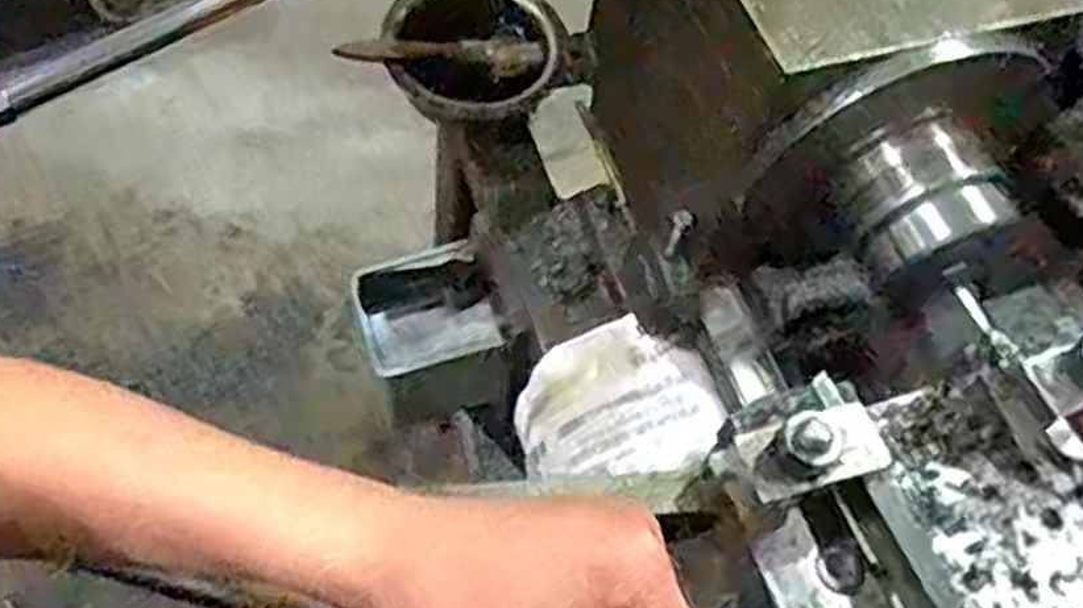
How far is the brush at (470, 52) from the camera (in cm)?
74.1
